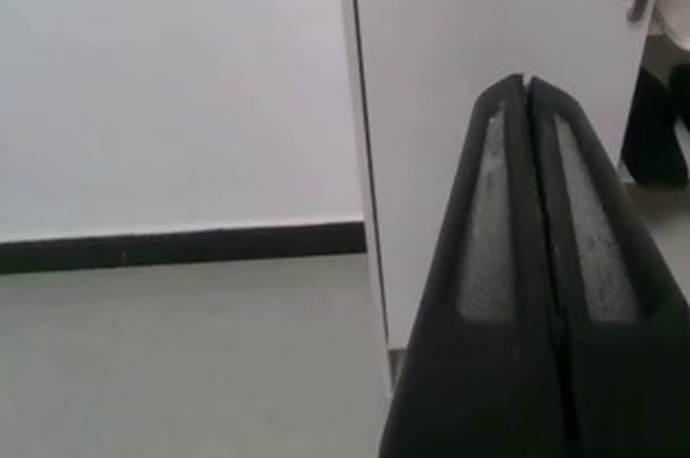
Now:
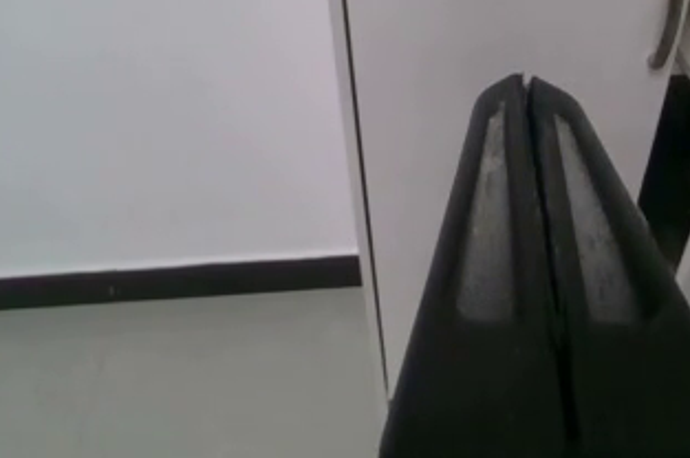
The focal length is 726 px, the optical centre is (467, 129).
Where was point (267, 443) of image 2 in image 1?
[274, 397]
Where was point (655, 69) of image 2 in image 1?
[633, 22]
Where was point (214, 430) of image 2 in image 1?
[224, 385]
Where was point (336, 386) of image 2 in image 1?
[339, 345]
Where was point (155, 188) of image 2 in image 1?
[168, 154]
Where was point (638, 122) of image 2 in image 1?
[621, 75]
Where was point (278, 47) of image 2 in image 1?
[287, 16]
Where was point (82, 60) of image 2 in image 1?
[103, 28]
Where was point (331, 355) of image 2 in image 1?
[335, 317]
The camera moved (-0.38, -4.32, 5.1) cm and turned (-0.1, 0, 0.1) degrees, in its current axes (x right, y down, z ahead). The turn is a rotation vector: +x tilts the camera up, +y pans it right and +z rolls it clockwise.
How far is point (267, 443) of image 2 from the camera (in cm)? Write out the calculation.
In image 1: (274, 397)
Lens distortion: small
Without the rotation = (274, 397) rotated by (0.1, 0, -0.1) degrees = (275, 396)
Parallax in y = 396 − 443 = -47 px
Pixels from centre = 396 − 129 = 267 px
Depth = (focal length × move down − pixels from centre × move ahead) ÷ parallax = (726 × (-4.32) − 267 × 5.1) ÷ (-47) = (-3136.32 − 1361.7) ÷ (-47) = -4498.02 ÷ (-47) = 95.7 cm
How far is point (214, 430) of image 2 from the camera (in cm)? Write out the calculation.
In image 1: (224, 385)
Lens distortion: small
Without the rotation = (224, 385) rotated by (0.1, 0, -0.1) degrees = (225, 384)
Parallax in y = 384 − 430 = -46 px
Pixels from centre = 384 − 129 = 255 px
Depth = (focal length × move down − pixels from centre × move ahead) ÷ parallax = (726 × (-4.32) − 255 × 5.1) ÷ (-46) = (-3136.32 − 1300.5) ÷ (-46) = -4436.82 ÷ (-46) = 96.5 cm
